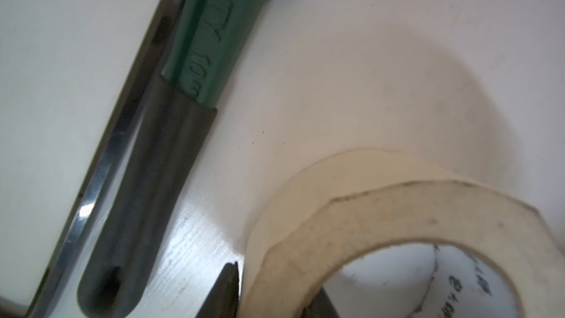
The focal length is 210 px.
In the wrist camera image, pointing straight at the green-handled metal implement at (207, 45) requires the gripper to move up.
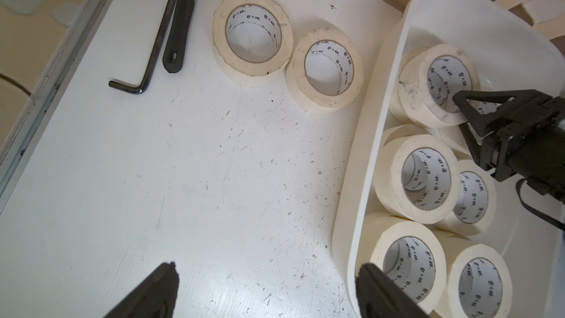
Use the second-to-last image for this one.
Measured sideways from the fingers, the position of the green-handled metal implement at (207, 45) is 2 cm left.
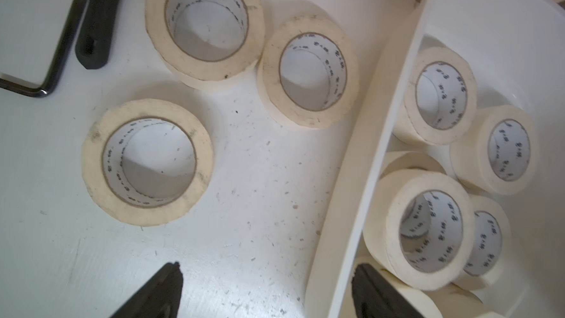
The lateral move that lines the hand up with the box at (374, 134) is 10 cm right.
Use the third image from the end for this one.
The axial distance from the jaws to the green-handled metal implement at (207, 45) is 2 cm.
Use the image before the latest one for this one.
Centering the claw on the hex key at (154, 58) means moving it 16 cm left and 6 cm up.
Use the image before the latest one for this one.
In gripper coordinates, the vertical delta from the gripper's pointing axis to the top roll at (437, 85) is 2 cm up.
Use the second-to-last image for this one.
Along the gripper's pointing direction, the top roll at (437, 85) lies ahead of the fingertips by 30 cm.
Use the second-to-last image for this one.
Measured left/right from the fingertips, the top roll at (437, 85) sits 28 cm right.
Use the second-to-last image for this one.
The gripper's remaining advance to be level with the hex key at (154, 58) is 26 cm.
